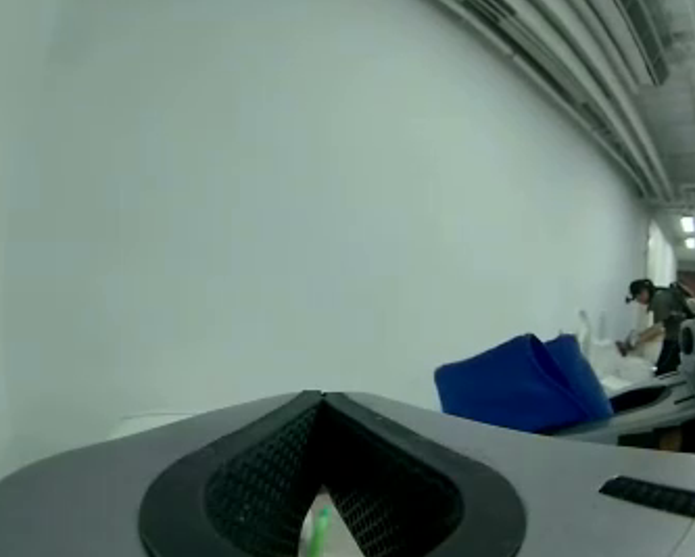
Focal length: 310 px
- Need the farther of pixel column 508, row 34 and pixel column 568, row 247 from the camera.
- Pixel column 568, row 247 is farther.
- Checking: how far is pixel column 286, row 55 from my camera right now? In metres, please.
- 1.05 metres from the camera.
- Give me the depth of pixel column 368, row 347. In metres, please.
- Around 1.43 metres.
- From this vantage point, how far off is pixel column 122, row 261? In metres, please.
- About 0.87 metres from the camera.
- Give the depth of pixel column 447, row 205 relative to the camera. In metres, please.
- Around 1.57 metres.
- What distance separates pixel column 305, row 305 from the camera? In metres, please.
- Approximately 1.24 metres.
